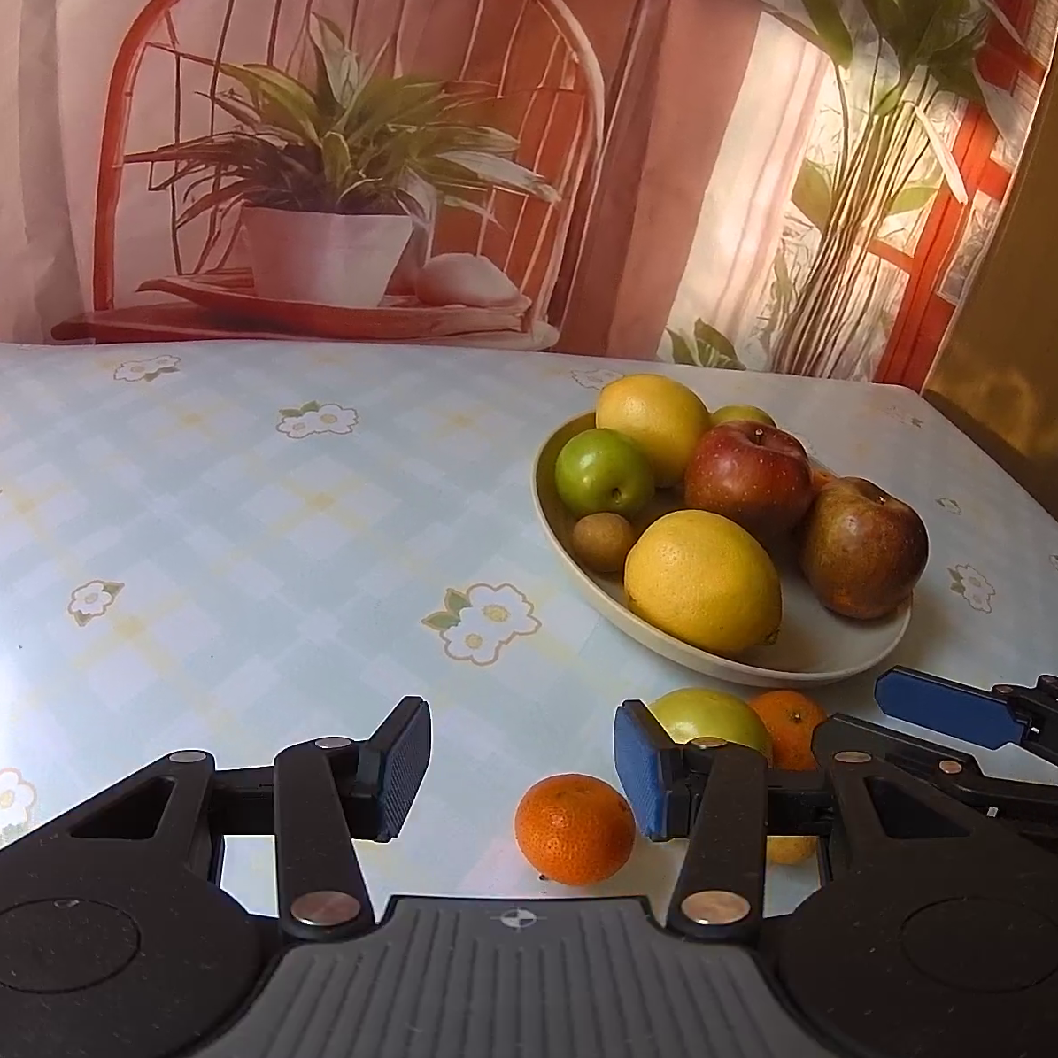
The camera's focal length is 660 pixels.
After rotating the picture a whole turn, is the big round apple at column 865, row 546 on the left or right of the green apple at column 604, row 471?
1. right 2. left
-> 1. right
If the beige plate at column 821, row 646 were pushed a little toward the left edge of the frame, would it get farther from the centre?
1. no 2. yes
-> 1. no
